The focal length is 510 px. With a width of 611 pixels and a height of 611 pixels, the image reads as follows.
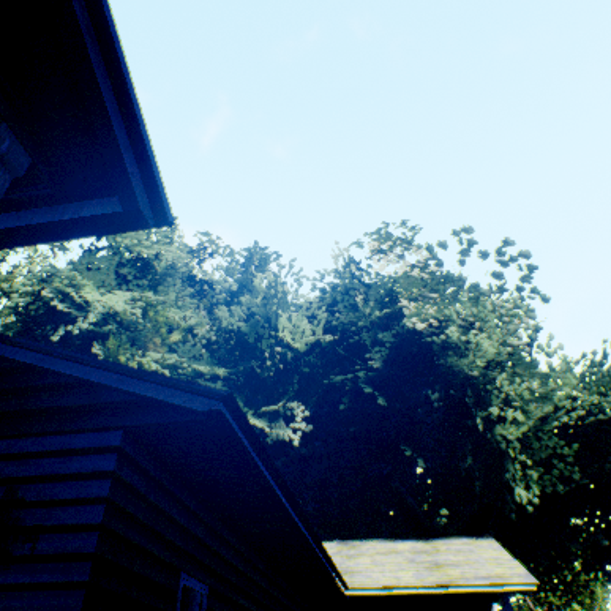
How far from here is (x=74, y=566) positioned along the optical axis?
15.1 ft

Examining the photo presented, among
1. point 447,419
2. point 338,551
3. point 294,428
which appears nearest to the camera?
point 338,551

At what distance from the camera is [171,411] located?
5349mm

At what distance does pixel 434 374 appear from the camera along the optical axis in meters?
20.5

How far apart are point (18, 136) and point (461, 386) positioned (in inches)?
740

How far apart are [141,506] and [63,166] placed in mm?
4094

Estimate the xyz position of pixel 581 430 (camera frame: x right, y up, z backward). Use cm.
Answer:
(1088, -484, -2067)

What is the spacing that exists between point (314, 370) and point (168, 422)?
57.7ft

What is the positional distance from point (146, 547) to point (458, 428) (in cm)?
1566

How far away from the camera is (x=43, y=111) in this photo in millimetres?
2569

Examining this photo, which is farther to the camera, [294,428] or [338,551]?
[294,428]

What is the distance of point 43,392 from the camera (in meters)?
5.77

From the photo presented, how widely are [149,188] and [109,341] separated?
18.8 meters

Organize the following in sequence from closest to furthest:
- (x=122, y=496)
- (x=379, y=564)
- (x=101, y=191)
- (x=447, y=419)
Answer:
1. (x=101, y=191)
2. (x=122, y=496)
3. (x=379, y=564)
4. (x=447, y=419)

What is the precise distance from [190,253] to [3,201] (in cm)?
2826

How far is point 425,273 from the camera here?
23328mm

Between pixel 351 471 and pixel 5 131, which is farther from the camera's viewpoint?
pixel 351 471

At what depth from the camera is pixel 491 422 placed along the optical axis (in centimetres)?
1853

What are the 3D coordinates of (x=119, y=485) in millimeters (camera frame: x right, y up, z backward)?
(-1863, -1777, -5159)

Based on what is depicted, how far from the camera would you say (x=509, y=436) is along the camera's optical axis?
19.1 meters

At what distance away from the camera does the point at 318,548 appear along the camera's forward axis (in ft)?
30.4

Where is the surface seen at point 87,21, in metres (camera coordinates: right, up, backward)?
(-1.05, 1.37, -2.30)

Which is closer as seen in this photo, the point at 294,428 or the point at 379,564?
the point at 379,564
